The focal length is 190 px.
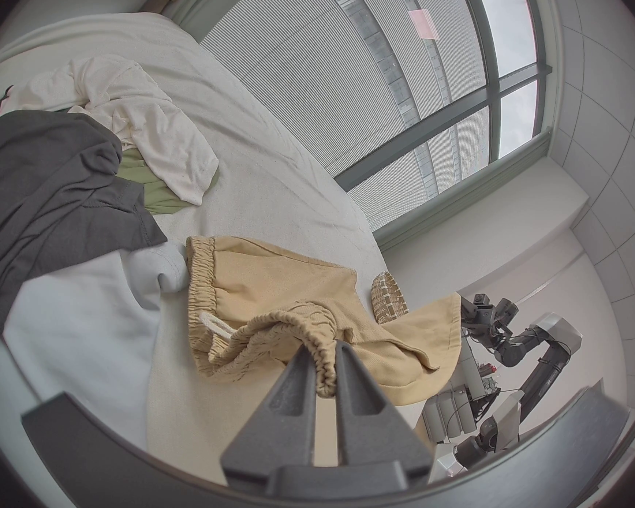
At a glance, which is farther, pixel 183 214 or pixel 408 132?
pixel 408 132

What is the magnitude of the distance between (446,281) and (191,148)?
2196mm

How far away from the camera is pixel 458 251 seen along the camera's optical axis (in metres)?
1.722

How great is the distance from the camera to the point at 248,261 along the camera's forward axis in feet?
0.881

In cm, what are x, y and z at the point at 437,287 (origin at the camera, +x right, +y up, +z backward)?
(125.9, -36.0, -177.3)

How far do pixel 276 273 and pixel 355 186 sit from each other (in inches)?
53.47

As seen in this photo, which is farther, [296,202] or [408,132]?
[408,132]

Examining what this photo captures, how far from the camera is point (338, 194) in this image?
1135 mm

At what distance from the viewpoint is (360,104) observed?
1.012 metres

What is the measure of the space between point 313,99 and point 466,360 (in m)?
2.859

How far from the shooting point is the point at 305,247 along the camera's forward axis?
459 mm

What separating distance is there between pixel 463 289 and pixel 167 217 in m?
2.291

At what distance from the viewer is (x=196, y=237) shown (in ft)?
0.657

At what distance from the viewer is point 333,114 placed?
1.041 m

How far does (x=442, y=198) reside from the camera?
157.4cm

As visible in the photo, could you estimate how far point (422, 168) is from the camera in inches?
56.37

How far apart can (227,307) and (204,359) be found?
6.1cm

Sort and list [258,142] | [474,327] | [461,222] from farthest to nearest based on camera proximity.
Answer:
[461,222] > [258,142] > [474,327]

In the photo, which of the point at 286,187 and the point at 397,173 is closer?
the point at 286,187

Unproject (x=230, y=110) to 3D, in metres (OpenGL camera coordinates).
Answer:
(-0.260, 0.420, -0.443)

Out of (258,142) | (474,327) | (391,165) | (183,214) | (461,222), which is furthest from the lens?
(461,222)

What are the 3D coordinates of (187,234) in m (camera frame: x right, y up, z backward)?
(-0.169, 0.024, -0.216)

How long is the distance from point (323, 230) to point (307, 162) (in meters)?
0.500
